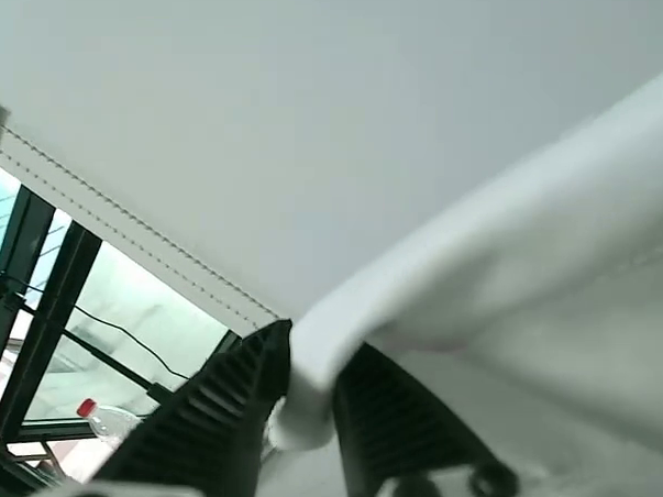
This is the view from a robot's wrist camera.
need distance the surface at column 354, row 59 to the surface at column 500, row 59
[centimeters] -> Around 12.8 cm.
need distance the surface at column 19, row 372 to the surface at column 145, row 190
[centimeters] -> Around 72.8 cm.
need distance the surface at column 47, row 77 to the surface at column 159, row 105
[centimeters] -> Around 13.2 cm.
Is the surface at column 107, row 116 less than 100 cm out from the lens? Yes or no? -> Yes.
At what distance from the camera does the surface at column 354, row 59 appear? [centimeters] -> Around 45.8 cm.
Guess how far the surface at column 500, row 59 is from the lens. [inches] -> Around 16.6 in.
